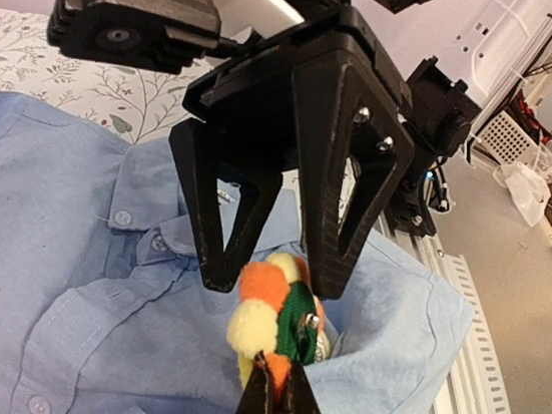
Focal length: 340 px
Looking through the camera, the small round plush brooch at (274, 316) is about 9.0 centimetres away.
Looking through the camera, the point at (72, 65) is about 32.9 centimetres away.
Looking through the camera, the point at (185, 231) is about 21.9 centimetres away.
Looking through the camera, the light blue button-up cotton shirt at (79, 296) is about 16.4 centimetres away.
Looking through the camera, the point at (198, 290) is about 20.4 centimetres away.
